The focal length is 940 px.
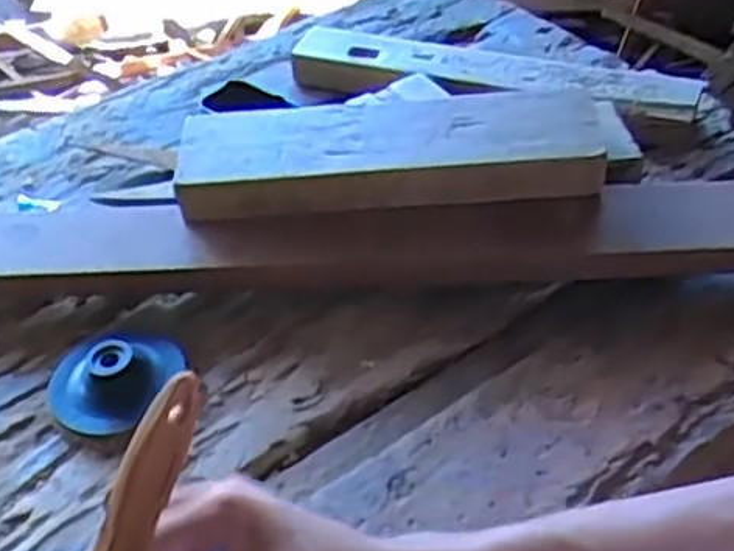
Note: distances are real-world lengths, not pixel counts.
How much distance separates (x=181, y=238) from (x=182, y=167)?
0.050 metres

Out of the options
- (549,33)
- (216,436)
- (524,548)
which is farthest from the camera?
(549,33)

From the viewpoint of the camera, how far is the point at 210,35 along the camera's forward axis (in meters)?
2.377

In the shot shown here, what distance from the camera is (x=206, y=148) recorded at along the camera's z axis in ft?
2.125

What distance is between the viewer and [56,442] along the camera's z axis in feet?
1.901

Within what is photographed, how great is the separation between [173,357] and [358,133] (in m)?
0.196

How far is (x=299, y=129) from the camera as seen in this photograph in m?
0.660

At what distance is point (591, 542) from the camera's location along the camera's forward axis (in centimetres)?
42.2

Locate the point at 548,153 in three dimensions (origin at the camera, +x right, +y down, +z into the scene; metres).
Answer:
(0.118, -0.080, 0.622)

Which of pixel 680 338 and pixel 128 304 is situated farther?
pixel 128 304

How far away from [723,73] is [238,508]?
1.223 metres

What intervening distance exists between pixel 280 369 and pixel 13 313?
0.210 metres

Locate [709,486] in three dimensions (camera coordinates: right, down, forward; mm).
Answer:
(160, 98, 448)

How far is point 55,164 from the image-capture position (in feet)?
2.583

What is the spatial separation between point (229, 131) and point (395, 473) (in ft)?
0.897

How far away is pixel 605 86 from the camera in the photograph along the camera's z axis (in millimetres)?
757

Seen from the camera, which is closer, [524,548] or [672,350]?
[524,548]

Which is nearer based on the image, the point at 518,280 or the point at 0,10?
the point at 518,280

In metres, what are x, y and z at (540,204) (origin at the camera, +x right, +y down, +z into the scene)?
(0.115, -0.047, 0.632)

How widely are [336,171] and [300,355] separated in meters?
0.124

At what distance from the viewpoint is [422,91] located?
0.726 meters

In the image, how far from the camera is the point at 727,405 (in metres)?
0.566

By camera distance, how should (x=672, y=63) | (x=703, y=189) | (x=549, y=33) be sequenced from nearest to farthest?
1. (x=703, y=189)
2. (x=549, y=33)
3. (x=672, y=63)
